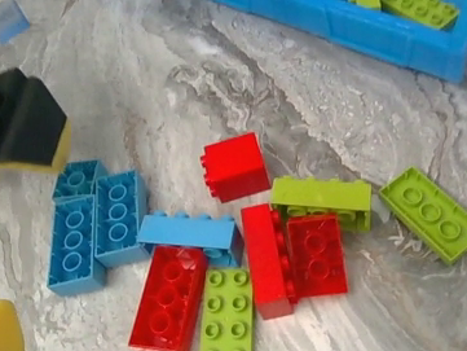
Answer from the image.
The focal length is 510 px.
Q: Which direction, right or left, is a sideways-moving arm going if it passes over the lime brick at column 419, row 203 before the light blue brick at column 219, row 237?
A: Left.
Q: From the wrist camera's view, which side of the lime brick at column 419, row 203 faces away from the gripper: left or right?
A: Right.
